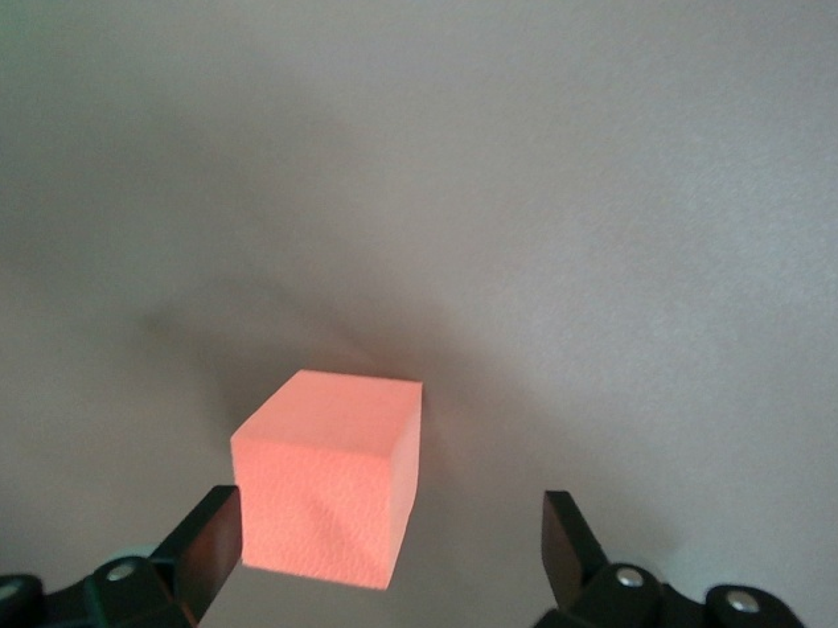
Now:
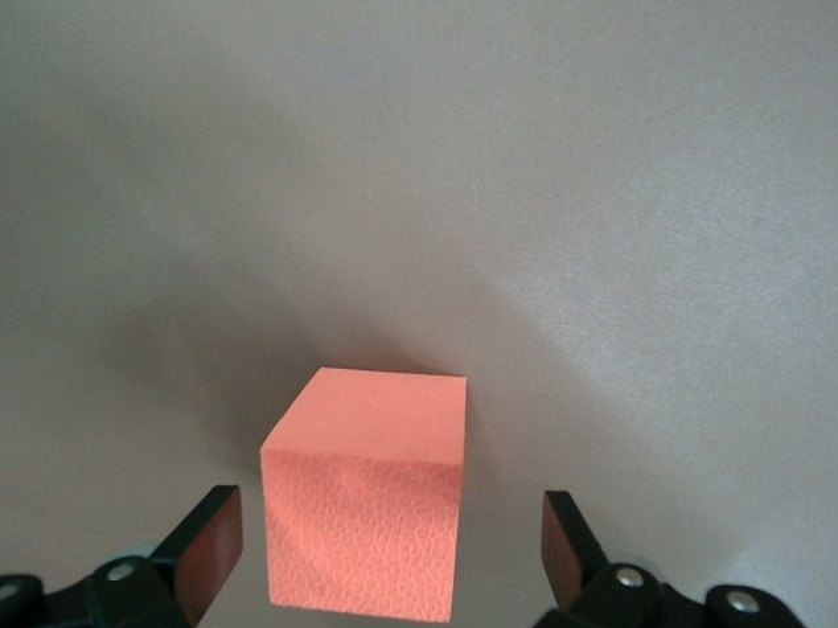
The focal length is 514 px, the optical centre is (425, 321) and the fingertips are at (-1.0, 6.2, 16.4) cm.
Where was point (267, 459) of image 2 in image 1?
[236, 446]
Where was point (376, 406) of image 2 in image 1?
[335, 405]
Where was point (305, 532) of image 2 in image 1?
[268, 506]
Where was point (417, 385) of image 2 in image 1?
[375, 388]
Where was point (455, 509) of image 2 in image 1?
[388, 494]
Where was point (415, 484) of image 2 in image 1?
[353, 471]
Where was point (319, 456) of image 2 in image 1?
[277, 445]
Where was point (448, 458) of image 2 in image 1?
[383, 451]
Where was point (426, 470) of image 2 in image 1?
[362, 460]
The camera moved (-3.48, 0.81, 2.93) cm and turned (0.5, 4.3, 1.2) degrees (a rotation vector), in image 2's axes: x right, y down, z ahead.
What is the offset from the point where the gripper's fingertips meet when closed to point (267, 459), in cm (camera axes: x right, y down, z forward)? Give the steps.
Match in image 1: (236, 446)
Lens distortion: small
With the camera's turn undone = (236, 446) rotated by (-0.5, -4.3, -1.2) degrees = (193, 459)
Parallax in x = 193 - 267 = -74 px
Pixels from centre = 193 - 425 = -232 px
Depth = (focal length * move right - pixels from centre * move ahead) / parallax = (514 * (-3.48) - (-232) * 2.93) / (-74) = (-1788.72 - (-679.76)) / (-74) = -1108.96 / (-74) = 15.0 cm
Right of the camera = (x - centre x) * depth / focal length = (267 - 425) * 15.0 / 514 = -4.6 cm
Down from the camera = (y - centre y) * depth / focal length = (459 - 321) * 15.0 / 514 = 4.0 cm
Offset = (right, down, depth) - fingertips = (-4.6, 4.0, 15.0) - (-1.0, 6.2, 16.4) = (-3.6, -2.2, -1.4) cm
Would the fingertips close on that exact spot? no
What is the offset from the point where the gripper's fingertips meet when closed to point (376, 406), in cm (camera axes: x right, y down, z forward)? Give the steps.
Match in image 1: (335, 405)
Lens distortion: small
With the camera's turn undone = (335, 405) rotated by (-0.5, -4.3, -1.2) degrees = (296, 413)
Parallax in x = 296 - 376 = -80 px
Pixels from centre = 296 - 425 = -129 px
Depth = (focal length * move right - pixels from centre * move ahead) / parallax = (514 * (-3.48) - (-129) * 2.93) / (-80) = (-1788.72 - (-377.97)) / (-80) = -1410.75 / (-80) = 17.6 cm
Right of the camera = (x - centre x) * depth / focal length = (376 - 425) * 17.6 / 514 = -1.7 cm
Down from the camera = (y - centre y) * depth / focal length = (406 - 321) * 17.6 / 514 = 2.9 cm
Offset = (right, down, depth) - fingertips = (-1.7, 2.9, 17.6) - (-1.0, 6.2, 16.4) = (-0.7, -3.3, 1.2) cm
Would the fingertips close on that exact spot? no
